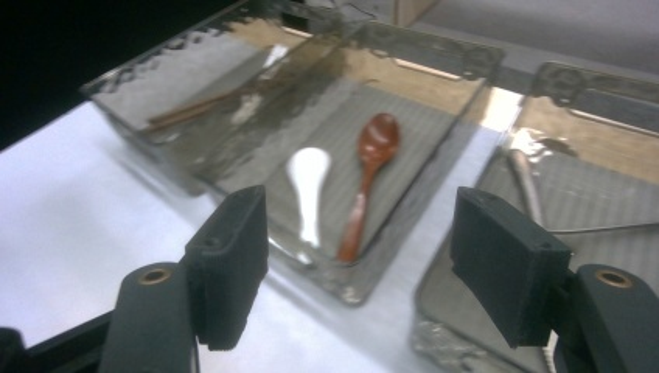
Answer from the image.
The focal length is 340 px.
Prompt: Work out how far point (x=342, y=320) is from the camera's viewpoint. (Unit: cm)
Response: roughly 25.0 centimeters

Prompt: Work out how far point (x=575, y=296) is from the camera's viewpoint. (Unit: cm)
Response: roughly 6.4 centimeters

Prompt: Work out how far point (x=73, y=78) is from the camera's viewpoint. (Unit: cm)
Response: roughly 51.7 centimeters

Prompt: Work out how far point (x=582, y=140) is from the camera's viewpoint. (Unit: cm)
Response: roughly 31.8 centimeters

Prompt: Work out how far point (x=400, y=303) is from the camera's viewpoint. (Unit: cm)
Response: roughly 25.3 centimeters

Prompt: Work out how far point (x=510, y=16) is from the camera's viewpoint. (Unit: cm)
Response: roughly 69.4 centimeters

